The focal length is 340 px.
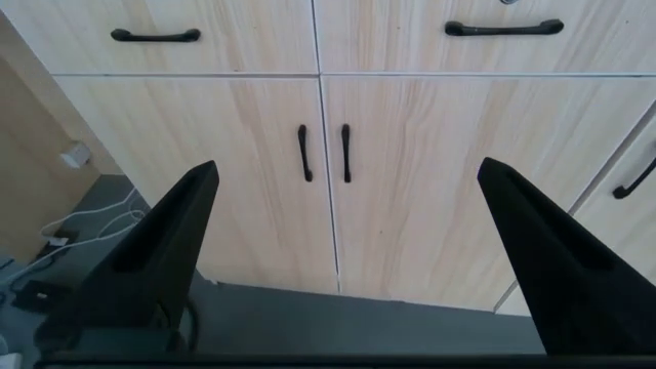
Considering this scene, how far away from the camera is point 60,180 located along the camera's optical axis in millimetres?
1422

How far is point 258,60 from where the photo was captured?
1.527ft

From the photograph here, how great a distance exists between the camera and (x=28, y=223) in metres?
1.309

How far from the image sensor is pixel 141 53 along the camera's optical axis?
0.482 m

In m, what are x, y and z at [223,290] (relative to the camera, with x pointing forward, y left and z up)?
(1.162, 0.349, -0.368)

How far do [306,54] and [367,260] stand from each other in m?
0.589

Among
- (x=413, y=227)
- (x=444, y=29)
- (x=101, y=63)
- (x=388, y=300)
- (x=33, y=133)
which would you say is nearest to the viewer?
(x=444, y=29)

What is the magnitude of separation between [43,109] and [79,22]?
116.9cm

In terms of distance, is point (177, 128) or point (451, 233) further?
point (451, 233)

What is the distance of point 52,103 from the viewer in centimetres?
131.3

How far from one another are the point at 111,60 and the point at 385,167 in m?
0.463

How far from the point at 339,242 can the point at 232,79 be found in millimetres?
477

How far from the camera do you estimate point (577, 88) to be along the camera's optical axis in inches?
17.75

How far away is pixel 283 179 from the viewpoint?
0.658m

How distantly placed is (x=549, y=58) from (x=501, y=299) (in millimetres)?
779

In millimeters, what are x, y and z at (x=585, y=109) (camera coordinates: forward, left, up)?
(473, -369, 106)

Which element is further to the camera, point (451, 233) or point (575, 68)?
point (451, 233)

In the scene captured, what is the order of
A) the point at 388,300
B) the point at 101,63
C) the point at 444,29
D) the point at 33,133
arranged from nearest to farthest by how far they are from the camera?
1. the point at 444,29
2. the point at 101,63
3. the point at 388,300
4. the point at 33,133

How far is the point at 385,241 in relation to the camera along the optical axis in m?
0.796

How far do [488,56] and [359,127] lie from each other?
0.202 metres

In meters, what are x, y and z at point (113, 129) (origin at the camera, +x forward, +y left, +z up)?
(0.616, 0.388, 0.099)

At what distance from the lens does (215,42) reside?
45.2cm
